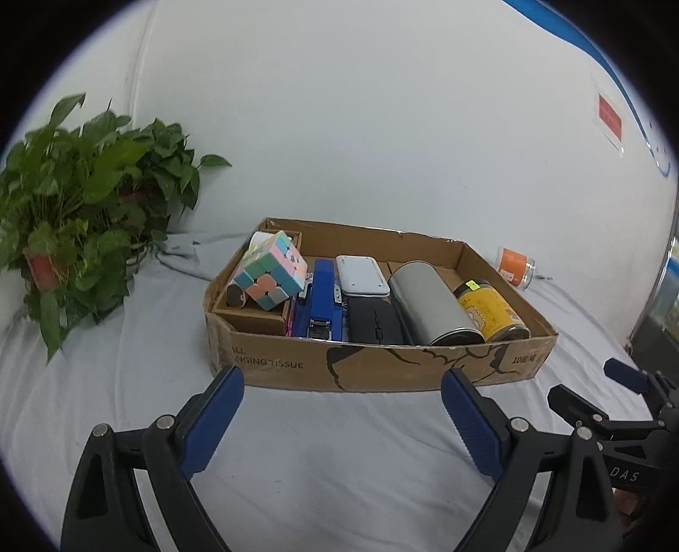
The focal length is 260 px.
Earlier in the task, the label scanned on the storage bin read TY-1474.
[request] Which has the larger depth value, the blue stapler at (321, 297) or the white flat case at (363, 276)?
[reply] the white flat case
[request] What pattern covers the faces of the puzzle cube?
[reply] A grid of pastel-coloured squares
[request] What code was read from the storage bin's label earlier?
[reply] TY-1474
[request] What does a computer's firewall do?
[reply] It monitors network traffic and blocks connections that aren't allowed.
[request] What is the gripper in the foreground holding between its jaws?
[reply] Nothing; it is empty
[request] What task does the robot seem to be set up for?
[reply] Picking or sorting assorted items
